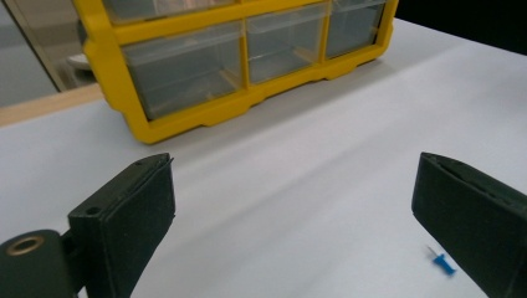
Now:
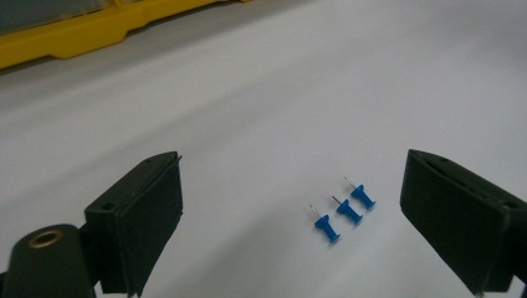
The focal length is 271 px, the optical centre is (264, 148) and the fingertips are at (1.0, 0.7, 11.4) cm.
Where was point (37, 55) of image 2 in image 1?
[195, 125]
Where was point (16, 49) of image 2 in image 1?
[185, 121]
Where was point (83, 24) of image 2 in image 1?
[224, 103]
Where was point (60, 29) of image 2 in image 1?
[209, 108]
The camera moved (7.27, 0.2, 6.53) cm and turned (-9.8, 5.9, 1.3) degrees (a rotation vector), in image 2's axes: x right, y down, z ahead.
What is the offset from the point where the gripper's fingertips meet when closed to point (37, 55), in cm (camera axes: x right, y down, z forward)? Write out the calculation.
Match in image 1: (195, 125)
Lens distortion: small
With the camera's turn undone = (195, 125) rotated by (9.8, -5.9, -1.3) degrees = (161, 78)
Disparity in x = 161 - 37 = 124 px
Pixels from centre = 161 - 264 = -103 px
Depth = (focal length * move right - pixels from centre * move ahead) / disparity = (271 * 7.27 - (-103) * 6.53) / 124 = (1970.17 - (-672.59)) / 124 = 2642.76 / 124 = 21.3 cm
Right of the camera ≈ -18.0 cm
Down from the camera ≈ -7.5 cm
Offset = (right, down, depth) - fingertips = (-18.0, -7.5, 21.3) - (1.0, 0.7, 11.4) = (-19.0, -8.2, 9.9) cm
Between the fingers? no
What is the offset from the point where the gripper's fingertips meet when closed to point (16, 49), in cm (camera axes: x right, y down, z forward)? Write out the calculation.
Match in image 1: (185, 121)
Lens distortion: small
With the camera's turn undone = (185, 121) rotated by (9.8, -5.9, -1.3) degrees = (149, 73)
Disparity in x = 149 - 16 = 133 px
Pixels from centre = 149 - 264 = -115 px
Depth = (focal length * move right - pixels from centre * move ahead) / disparity = (271 * 7.27 - (-115) * 6.53) / 133 = (1970.17 - (-750.95)) / 133 = 2721.12 / 133 = 20.5 cm
Right of the camera ≈ -18.9 cm
Down from the camera ≈ -7.7 cm
Offset = (right, down, depth) - fingertips = (-18.9, -7.7, 20.5) - (1.0, 0.7, 11.4) = (-19.9, -8.4, 9.1) cm
Between the fingers? no
